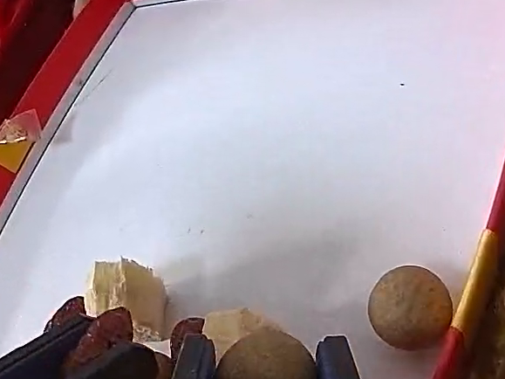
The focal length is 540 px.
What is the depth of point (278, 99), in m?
0.212
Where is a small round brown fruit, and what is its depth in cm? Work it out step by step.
Location: (408, 304)
Opposite edges: (391, 271), (429, 346)
Size in the image = sqrt((429 - 391)^2 + (346 - 271)^2) = 84 px
Real size: about 2.2 cm
Depth = focal length * real size / size in the image = 540 * 2.2 / 84 = 14.1 cm
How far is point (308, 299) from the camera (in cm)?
16.5
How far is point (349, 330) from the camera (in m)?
0.153
